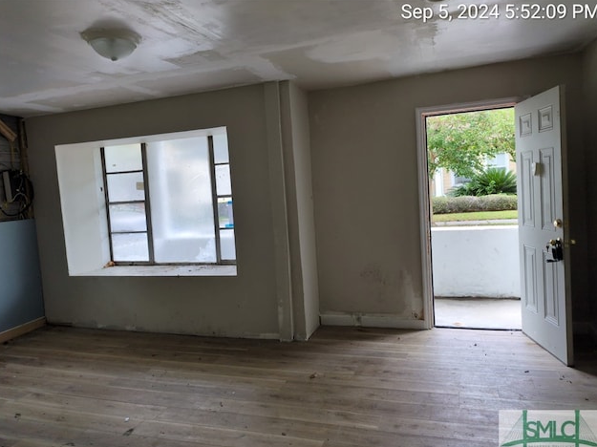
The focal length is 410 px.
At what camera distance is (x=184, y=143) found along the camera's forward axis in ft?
15.6

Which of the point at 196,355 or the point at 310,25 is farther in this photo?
the point at 196,355

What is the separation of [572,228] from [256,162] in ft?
9.35

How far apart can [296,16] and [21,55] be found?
1.90 metres

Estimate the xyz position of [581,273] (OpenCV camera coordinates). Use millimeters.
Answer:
(2441, 433, 3533)

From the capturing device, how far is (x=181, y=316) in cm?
426

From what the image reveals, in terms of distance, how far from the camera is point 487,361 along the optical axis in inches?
126

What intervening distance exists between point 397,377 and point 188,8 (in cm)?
278

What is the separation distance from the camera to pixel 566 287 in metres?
2.96

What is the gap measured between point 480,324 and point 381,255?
1208mm

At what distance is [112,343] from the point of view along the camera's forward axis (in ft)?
13.5

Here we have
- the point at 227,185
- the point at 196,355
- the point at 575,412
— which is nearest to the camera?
the point at 575,412

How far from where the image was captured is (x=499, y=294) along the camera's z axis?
16.3 feet

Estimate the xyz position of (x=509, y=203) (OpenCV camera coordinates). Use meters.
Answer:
(3.33, -0.31, 6.46)

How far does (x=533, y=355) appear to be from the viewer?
10.6 feet

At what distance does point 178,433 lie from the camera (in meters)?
2.48

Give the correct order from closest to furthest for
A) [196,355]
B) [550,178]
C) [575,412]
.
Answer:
[575,412] < [550,178] < [196,355]

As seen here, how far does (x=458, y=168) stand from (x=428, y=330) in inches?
169

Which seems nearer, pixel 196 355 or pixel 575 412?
pixel 575 412

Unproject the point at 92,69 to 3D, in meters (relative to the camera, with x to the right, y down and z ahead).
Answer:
(-1.57, -1.18, 3.11)

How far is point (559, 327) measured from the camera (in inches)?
121

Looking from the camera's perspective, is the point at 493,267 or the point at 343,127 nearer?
the point at 343,127

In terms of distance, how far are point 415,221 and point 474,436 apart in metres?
2.03
